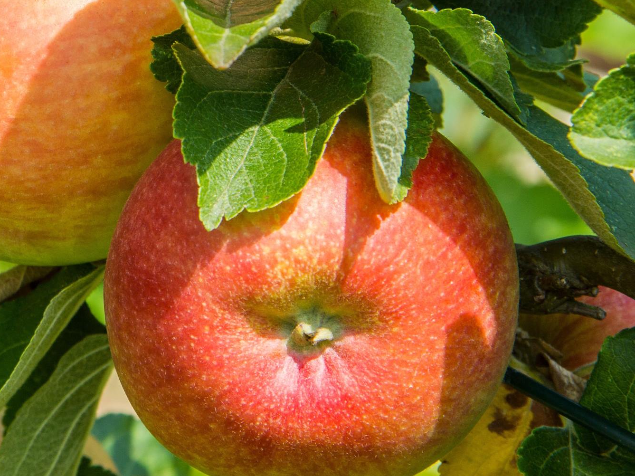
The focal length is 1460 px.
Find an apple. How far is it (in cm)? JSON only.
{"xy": [314, 319], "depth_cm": 27.4}
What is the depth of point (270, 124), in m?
0.269
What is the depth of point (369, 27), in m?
0.269
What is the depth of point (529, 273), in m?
0.308
